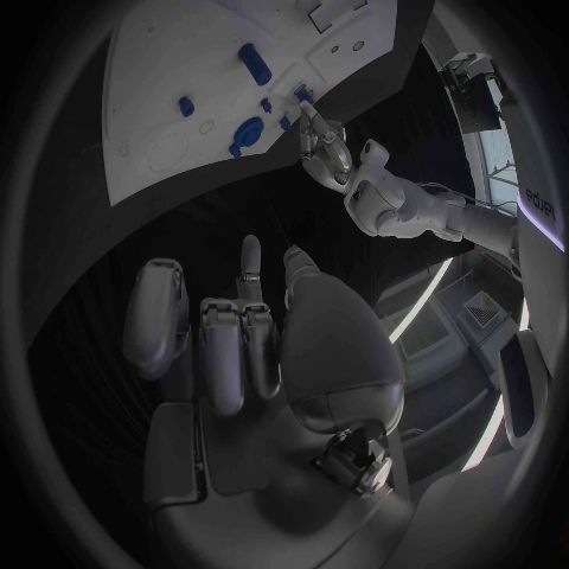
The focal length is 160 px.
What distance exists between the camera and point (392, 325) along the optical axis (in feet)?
6.934

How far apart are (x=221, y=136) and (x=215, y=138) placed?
1.3 centimetres

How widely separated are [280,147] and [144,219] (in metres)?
0.410

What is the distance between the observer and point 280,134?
345 mm

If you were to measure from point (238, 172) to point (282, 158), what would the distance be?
0.754 feet

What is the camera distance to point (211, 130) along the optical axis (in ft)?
0.599

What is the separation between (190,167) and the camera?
0.225 metres

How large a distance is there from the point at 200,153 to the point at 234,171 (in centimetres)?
18.0

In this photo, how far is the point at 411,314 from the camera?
1388 millimetres

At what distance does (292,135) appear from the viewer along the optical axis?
396 mm

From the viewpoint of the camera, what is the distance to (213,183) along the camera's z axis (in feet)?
1.176

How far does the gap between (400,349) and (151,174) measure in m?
2.702

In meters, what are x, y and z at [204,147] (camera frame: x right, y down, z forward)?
(-0.126, -0.179, 0.206)

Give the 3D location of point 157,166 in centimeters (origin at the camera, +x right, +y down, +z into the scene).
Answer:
(-17.4, -13.1, 15.8)

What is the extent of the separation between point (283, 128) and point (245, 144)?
0.099 meters

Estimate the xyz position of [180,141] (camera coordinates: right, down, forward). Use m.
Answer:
(-0.137, -0.154, 0.156)

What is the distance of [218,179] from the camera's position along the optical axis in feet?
1.177

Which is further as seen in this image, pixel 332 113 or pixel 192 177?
pixel 332 113

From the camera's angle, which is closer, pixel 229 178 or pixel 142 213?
pixel 142 213

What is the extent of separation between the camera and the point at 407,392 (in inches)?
70.52
